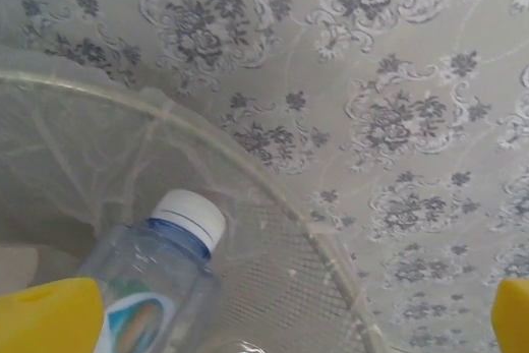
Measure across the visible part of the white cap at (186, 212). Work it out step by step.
Real size: about 3.1 cm
Edges: (163, 198), (222, 234)
Size in the image = sqrt((222 - 163)^2 + (234 - 198)^2) = 69 px
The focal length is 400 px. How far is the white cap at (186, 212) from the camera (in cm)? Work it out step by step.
Distance = focal length * real size / size in the image = 400 * 3.1 / 69 = 18.0 cm
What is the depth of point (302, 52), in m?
0.20
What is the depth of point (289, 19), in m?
0.19
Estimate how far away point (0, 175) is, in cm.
17.4
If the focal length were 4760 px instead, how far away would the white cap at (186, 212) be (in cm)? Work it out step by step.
Distance = focal length * real size / size in the image = 4760 * 3.1 / 69 = 213.9 cm
